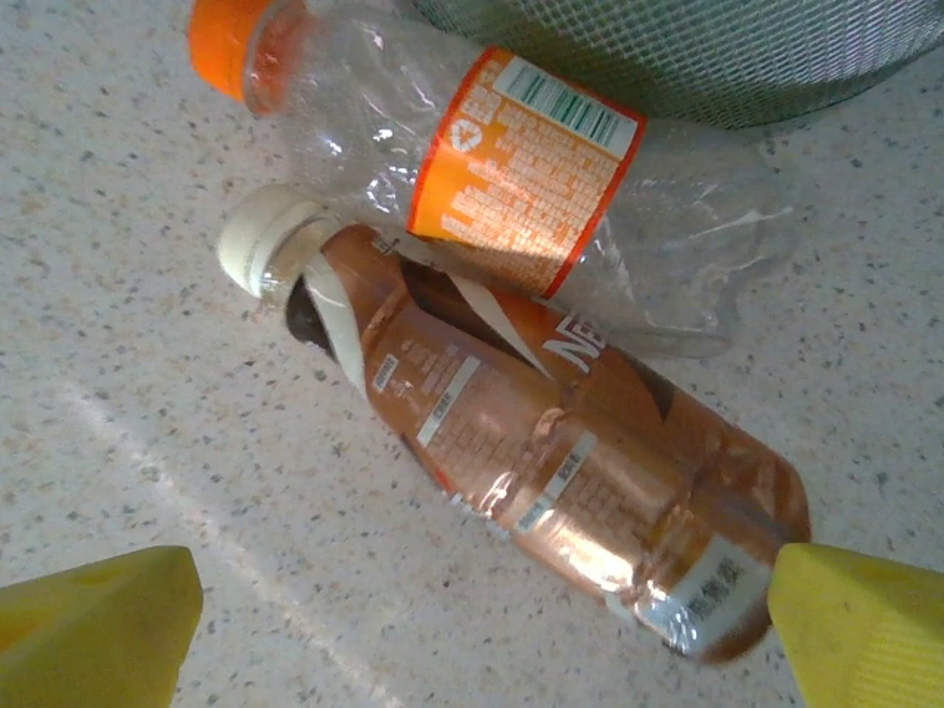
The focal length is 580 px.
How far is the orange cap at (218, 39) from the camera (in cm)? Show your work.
True size ≈ 1.6 cm
Endpoints: (188, 30), (248, 48)
Size in pixels = √((248 - 188)² + (48 - 30)²) = 63 px
Depth = focal length × true size / size in pixels = 580 × 1.6 / 63 = 14.7 cm
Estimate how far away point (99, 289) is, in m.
0.18
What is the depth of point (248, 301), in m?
0.18
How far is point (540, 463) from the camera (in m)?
0.13
